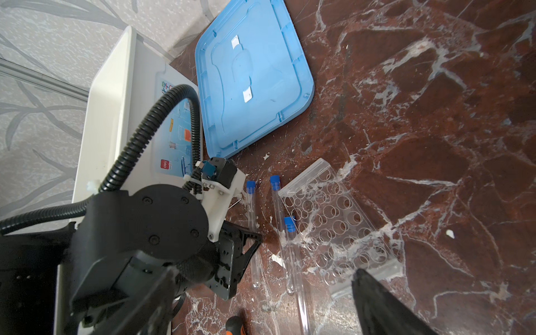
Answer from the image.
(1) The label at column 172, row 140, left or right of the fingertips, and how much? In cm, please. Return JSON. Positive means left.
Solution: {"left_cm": 16.6}
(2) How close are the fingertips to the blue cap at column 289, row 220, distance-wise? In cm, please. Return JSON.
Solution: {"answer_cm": 18.9}
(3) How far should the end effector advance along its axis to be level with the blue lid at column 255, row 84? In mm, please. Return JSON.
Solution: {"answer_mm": 333}
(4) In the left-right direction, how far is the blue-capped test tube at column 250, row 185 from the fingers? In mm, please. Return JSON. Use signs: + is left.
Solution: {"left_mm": 16}
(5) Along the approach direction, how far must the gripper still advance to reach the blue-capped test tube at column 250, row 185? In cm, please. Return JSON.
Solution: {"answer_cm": 23.2}
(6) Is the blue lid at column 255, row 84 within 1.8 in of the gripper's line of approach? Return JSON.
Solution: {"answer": false}
